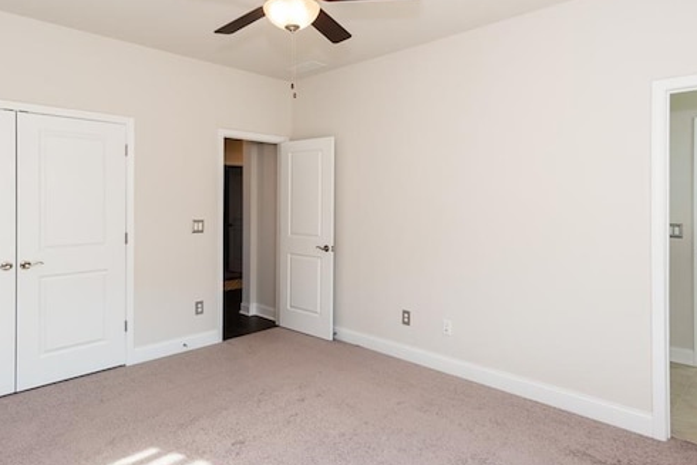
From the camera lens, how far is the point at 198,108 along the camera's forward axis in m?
4.20

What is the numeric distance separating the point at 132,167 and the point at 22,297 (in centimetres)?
128

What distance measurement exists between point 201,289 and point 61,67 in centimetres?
221

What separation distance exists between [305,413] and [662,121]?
285 centimetres

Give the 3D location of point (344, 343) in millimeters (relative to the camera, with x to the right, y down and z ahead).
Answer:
(-42, 1081, 4549)

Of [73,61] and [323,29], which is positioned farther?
[73,61]

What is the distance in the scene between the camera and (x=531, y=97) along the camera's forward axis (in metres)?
3.28

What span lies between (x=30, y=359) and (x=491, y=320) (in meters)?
3.47

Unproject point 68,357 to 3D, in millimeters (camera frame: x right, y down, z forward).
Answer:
(-2192, 976, 3536)

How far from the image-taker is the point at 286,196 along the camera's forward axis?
4.92m

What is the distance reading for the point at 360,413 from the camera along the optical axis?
10.2 ft

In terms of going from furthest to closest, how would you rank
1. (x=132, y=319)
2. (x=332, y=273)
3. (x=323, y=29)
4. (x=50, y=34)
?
(x=332, y=273) > (x=132, y=319) > (x=50, y=34) > (x=323, y=29)

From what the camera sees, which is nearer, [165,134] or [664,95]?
[664,95]

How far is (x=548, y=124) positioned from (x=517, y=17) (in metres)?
0.82

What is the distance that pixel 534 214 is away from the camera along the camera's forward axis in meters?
3.32

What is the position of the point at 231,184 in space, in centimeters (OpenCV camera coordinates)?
(-220, -91, 840)

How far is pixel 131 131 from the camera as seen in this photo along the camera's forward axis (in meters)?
3.76

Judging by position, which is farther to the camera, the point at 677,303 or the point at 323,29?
the point at 677,303

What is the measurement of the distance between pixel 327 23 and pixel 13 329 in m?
3.07

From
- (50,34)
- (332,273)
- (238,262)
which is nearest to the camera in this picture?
(50,34)

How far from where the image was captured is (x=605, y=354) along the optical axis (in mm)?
3055

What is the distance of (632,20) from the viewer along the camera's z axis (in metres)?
2.81

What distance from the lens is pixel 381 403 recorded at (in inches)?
128
